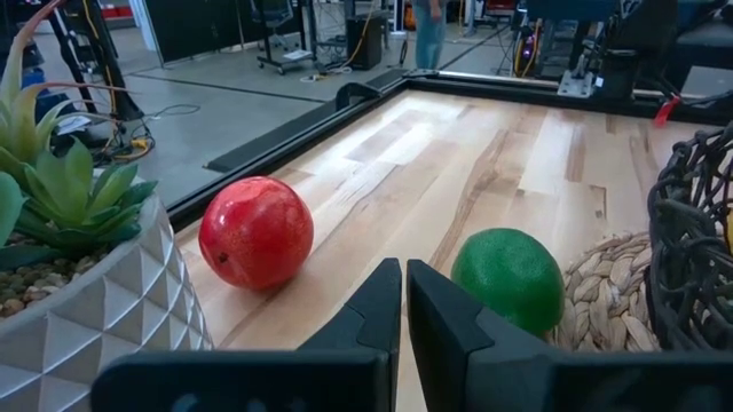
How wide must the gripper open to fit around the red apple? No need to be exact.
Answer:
Something like 8 centimeters.
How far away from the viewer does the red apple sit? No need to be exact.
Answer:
It's 25 centimeters away.
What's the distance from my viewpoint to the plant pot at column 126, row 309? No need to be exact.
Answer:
Looks like 15 centimeters.
